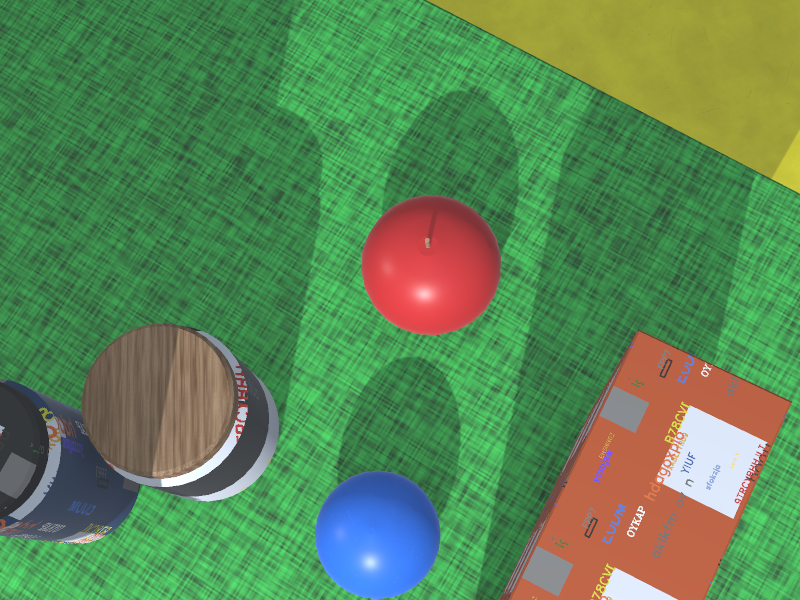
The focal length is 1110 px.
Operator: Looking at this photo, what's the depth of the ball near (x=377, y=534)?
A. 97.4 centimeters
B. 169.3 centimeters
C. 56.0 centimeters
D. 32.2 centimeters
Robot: C.
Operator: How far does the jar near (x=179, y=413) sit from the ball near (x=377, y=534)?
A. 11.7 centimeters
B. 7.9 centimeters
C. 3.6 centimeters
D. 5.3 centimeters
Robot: A.
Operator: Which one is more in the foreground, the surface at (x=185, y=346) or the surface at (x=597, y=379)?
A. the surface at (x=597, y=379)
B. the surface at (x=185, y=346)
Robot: B.
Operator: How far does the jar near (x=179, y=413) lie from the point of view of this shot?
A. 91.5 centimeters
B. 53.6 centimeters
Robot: B.
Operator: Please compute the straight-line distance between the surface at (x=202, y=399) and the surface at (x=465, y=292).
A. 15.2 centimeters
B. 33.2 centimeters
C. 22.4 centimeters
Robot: A.
